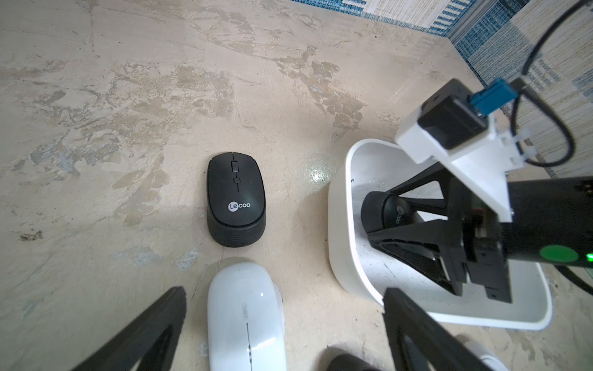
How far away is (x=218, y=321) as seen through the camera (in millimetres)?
156

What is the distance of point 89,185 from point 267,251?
0.17 meters

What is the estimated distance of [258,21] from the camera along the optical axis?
1.224ft

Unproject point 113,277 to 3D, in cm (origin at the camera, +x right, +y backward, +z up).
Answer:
(-14.3, -17.0, -7.5)

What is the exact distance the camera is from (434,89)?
1.510ft

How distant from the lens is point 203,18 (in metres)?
0.33

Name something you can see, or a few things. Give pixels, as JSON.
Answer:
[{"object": "storage box", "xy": [340, 225]}]

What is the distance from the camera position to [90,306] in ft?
0.52

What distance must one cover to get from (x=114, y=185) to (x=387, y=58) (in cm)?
52.8

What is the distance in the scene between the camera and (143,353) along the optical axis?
0.07 m

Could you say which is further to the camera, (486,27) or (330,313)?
(486,27)

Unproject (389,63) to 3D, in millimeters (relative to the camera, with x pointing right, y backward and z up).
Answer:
(222, -451, 238)

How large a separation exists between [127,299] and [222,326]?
8.3cm

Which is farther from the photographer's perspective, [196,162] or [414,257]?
[196,162]

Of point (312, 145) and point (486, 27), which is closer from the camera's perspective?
point (312, 145)

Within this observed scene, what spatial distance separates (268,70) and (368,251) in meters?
0.28

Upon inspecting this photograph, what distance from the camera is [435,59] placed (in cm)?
52.8

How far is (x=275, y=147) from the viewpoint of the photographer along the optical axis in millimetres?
270
